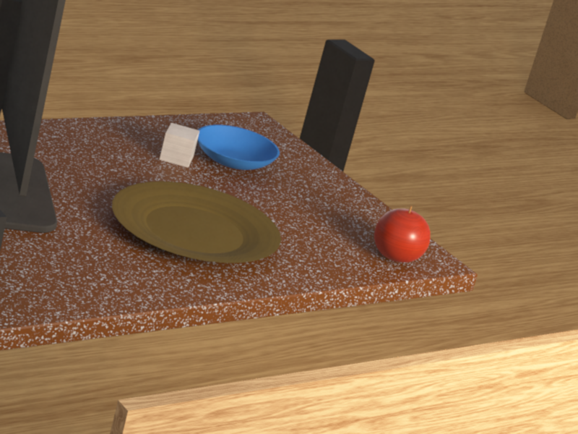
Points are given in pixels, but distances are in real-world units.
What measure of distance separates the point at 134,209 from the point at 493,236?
218.7 centimetres

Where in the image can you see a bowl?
(237, 147)

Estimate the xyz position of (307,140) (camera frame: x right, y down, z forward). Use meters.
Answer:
(0.046, -0.191, 4.303)

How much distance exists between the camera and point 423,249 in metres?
2.41

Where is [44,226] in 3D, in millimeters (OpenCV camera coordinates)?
(-318, 12, 2236)

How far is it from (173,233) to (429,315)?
1663 mm

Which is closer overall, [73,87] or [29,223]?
[29,223]

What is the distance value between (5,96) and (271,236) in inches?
16.25

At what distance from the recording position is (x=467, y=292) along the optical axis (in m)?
4.07

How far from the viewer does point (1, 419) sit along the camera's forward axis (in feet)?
10.17

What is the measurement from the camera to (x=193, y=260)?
7.469 feet

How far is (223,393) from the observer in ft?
5.80

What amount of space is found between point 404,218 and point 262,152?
1.082ft

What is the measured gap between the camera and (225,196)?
2447 mm

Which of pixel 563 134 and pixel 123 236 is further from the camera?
pixel 563 134

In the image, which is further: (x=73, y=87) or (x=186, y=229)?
(x=73, y=87)

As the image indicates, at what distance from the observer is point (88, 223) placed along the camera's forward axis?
7.542 ft

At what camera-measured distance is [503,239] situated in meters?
4.41
